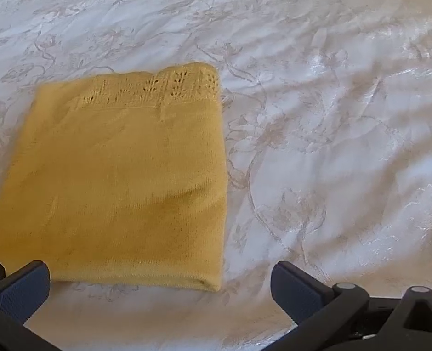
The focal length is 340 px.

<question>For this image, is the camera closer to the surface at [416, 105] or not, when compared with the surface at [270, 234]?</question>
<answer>No.</answer>
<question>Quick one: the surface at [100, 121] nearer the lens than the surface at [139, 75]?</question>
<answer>Yes.</answer>
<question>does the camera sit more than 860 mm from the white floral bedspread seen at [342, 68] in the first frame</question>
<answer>No.</answer>
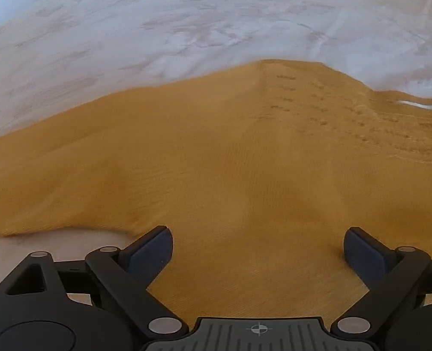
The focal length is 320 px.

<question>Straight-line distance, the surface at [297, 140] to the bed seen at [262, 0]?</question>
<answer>283 mm.</answer>
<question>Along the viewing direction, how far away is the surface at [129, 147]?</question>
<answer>223 mm.</answer>
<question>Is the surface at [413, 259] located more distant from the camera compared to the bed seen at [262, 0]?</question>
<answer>No.</answer>
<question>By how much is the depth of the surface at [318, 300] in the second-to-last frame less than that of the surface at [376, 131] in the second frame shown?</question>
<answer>102 mm.</answer>
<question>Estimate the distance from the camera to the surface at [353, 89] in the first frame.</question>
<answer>344 mm.</answer>
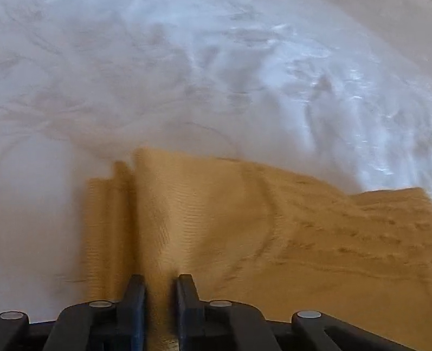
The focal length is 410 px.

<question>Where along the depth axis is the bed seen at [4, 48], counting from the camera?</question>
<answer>218 mm.</answer>
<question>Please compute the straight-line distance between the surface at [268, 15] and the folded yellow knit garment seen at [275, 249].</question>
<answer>387 mm.</answer>
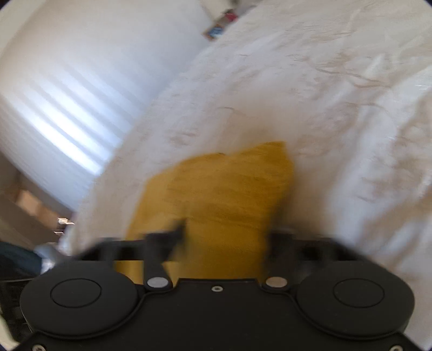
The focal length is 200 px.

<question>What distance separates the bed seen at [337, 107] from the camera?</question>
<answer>129 mm.</answer>
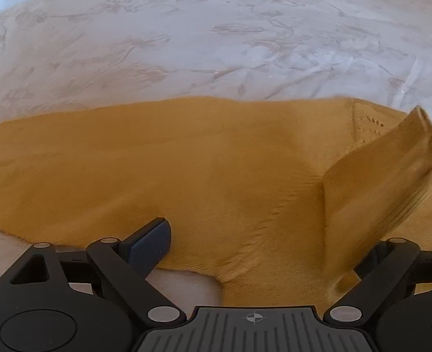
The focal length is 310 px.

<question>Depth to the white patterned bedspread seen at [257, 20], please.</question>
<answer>369 mm.</answer>
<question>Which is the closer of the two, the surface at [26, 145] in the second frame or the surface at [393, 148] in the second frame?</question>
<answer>The surface at [393, 148] in the second frame.</answer>
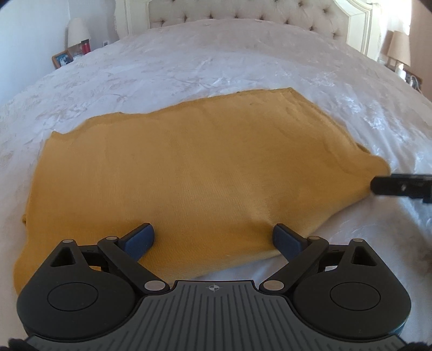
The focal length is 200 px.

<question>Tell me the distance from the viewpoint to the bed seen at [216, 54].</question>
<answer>549 mm.</answer>
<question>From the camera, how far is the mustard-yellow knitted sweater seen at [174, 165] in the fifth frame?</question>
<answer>191 mm.</answer>
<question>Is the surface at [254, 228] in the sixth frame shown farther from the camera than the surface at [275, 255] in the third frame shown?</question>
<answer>No.</answer>
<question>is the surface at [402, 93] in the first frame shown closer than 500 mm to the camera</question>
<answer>Yes.</answer>
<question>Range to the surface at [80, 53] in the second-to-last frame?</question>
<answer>315 mm.</answer>
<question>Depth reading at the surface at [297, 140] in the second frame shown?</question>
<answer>202 mm.</answer>
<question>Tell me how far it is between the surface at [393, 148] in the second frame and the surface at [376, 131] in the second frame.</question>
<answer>19 mm.</answer>
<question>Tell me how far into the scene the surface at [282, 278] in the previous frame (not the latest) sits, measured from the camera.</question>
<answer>136 mm.</answer>
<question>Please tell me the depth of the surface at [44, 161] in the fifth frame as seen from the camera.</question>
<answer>193 mm.</answer>
